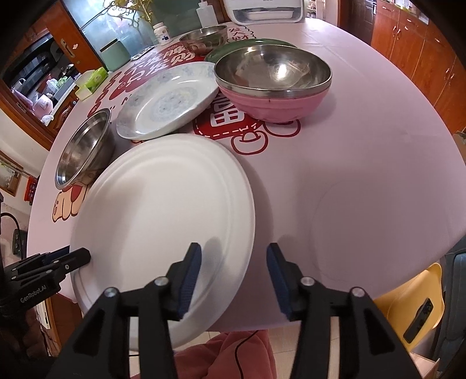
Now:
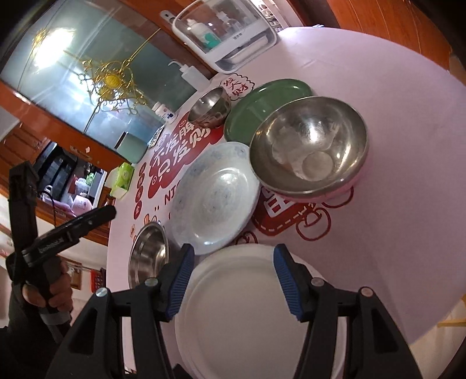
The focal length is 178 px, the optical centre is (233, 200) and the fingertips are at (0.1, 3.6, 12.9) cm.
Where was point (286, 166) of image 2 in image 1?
[243, 81]
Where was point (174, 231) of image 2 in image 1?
[117, 121]
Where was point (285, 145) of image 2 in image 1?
[252, 68]
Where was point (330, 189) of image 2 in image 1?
[276, 95]
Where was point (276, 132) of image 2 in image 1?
[251, 57]
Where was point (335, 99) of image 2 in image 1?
[316, 56]
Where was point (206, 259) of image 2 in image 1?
[136, 147]
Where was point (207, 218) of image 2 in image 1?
[154, 116]
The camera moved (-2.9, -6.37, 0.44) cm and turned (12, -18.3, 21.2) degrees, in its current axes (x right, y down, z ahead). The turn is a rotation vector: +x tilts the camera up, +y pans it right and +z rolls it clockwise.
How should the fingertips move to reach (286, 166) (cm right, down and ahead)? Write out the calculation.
Same point in image 1: (243, 81)
Lens distortion: too large to triangulate
Depth by eye: about 17.9 cm
Right of the camera: about 5.5 cm
Down from the camera: about -3.6 cm
From the fingertips = (right, down, depth) - fingertips = (5.5, -3.6, 17.9) - (0.1, 3.6, 12.9) = (5.4, -7.2, 5.0) cm
Between the fingers? no
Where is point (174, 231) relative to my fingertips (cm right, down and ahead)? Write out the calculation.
Same point in image 1: (117, 121)
Lens distortion: too large to triangulate
Depth by eye: about 27.5 cm
Right of the camera: about -9.7 cm
Down from the camera: about 5.0 cm
From the fingertips = (right, down, depth) - fingertips = (-9.7, 5.0, 27.5) - (0.1, 3.6, 12.9) = (-9.8, 1.4, 14.6) cm
Between the fingers? no
